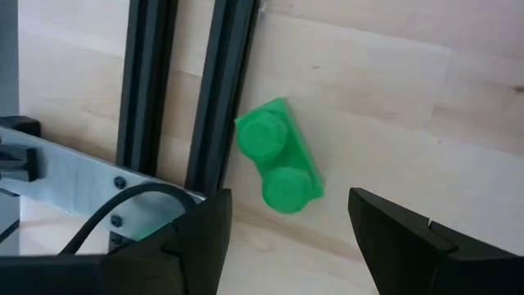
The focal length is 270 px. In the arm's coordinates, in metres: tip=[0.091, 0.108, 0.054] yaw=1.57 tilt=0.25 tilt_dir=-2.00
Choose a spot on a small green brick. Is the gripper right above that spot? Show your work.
Small green brick: at (278, 167)
Where the gripper would land: (298, 169)
Gap right in the picture: about -0.011 m
Gap up in the picture: about -0.001 m
Picture right, in the arm's axes = (cos(yaw), sin(yaw)) = (cos(1.57), sin(1.57)) = (0.001, 1.000)
Picture up, in the arm's axes = (-sin(yaw), cos(yaw)) = (-1.000, 0.001)
Move = gap right * picture right + gap up * picture up = -0.011 * (0.001, 1.000) + (-0.001) * (-1.000, 0.001) = (0.001, -0.011) m
New position = tip + move = (0.091, 0.108) + (0.001, -0.011) = (0.092, 0.097) m
Distance to move = sqrt(0.001^2 + (-0.011)^2) = 0.011 m
Lined up (within 0.02 m)? 0.011 < 0.02, so yes
